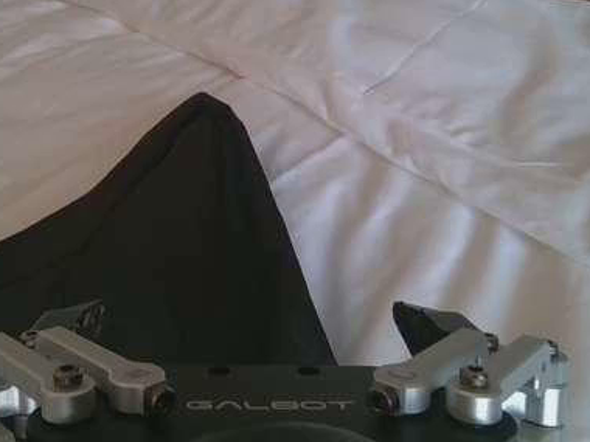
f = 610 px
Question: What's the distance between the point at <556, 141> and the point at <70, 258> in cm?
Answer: 30.9 centimetres

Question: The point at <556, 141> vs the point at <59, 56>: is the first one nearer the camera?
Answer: yep

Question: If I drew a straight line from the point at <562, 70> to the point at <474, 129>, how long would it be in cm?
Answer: 7.5 centimetres

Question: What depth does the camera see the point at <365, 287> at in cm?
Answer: 34.6 centimetres

